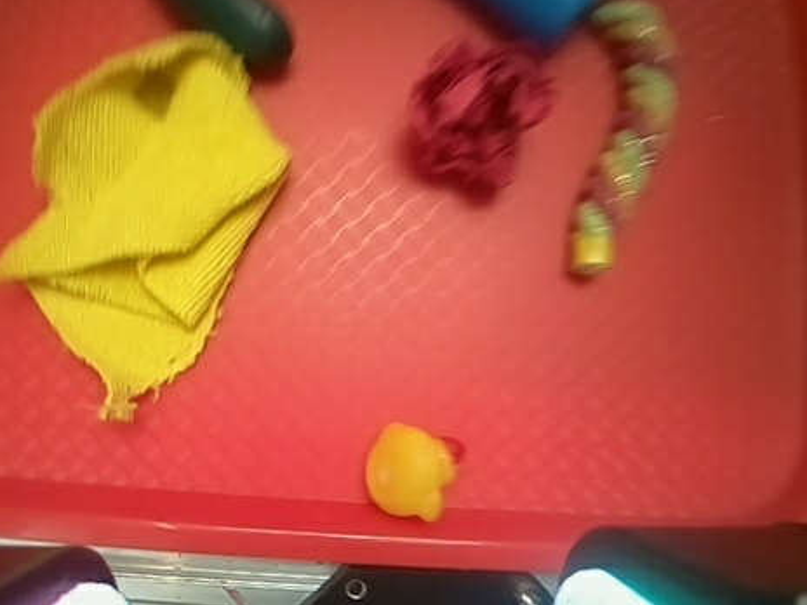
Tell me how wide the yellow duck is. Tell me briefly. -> The width of the yellow duck is 1.1 inches.
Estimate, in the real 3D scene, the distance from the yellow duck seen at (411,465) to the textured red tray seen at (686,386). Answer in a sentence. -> The textured red tray seen at (686,386) lies at a distance from the yellow duck seen at (411,465) of about 4.6 inches.
